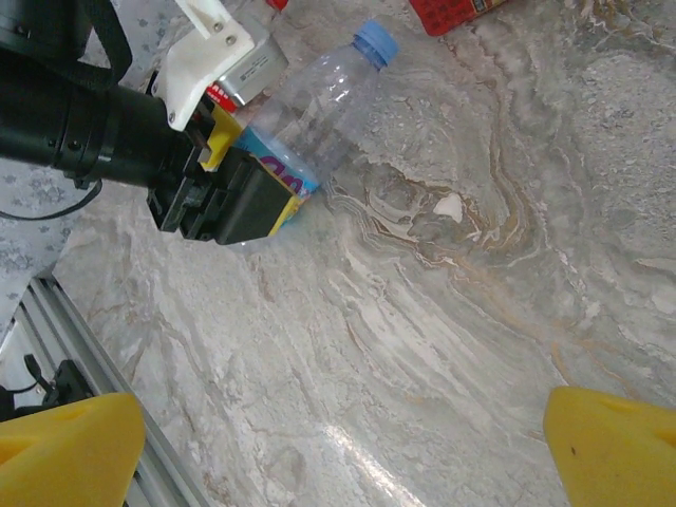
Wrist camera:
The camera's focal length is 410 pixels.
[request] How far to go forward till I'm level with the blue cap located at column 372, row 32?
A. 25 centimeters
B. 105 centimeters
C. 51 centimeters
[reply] A.
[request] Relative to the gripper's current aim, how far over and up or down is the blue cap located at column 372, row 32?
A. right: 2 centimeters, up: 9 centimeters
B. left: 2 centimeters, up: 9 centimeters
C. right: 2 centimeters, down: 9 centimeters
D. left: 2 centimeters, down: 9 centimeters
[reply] A.
